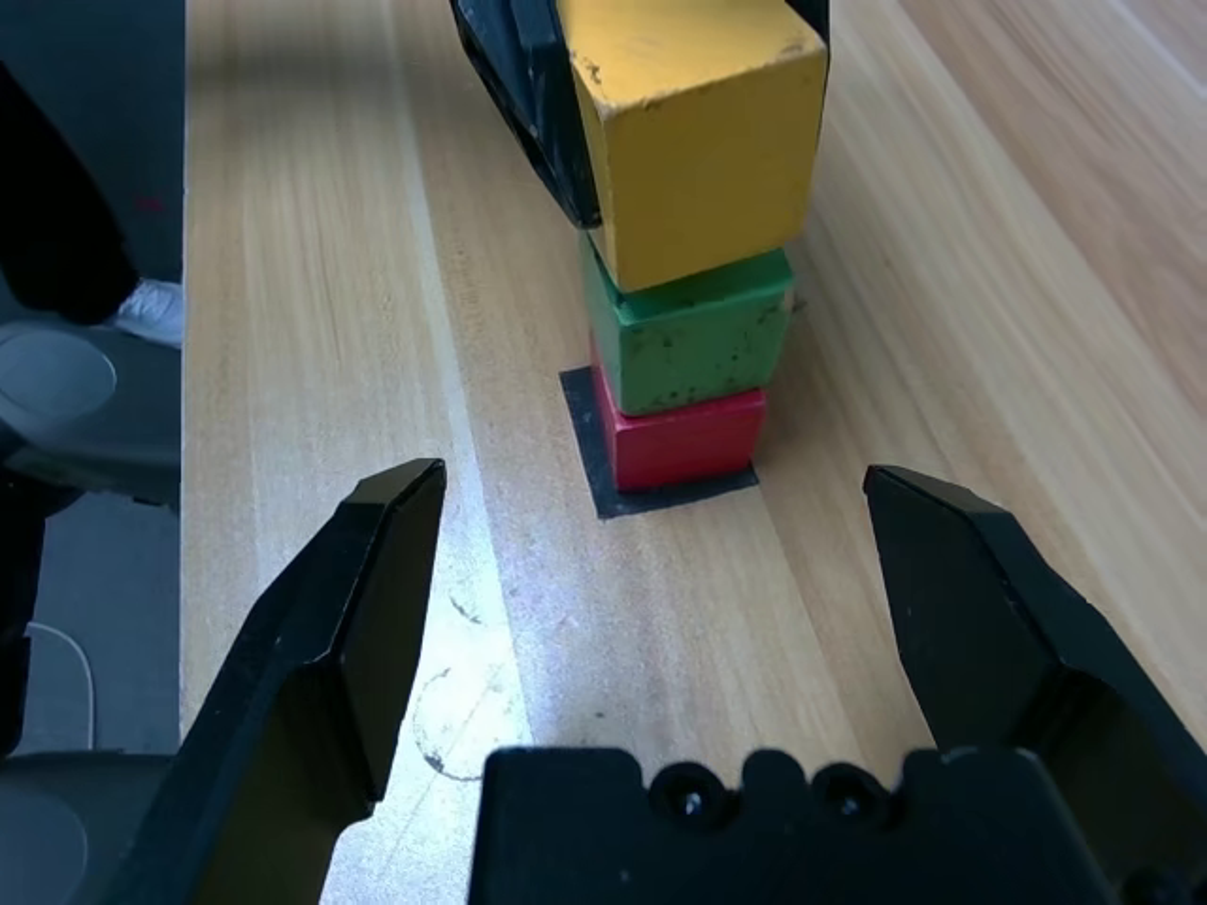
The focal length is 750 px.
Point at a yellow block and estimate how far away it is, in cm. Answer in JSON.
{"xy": [698, 89], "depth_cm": 12.9}
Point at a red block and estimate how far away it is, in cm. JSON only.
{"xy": [698, 442], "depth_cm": 20.8}
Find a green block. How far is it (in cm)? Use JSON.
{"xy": [698, 338], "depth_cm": 17.4}
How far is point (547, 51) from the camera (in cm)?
13.4
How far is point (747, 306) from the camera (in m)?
0.17
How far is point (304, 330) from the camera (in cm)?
25.6
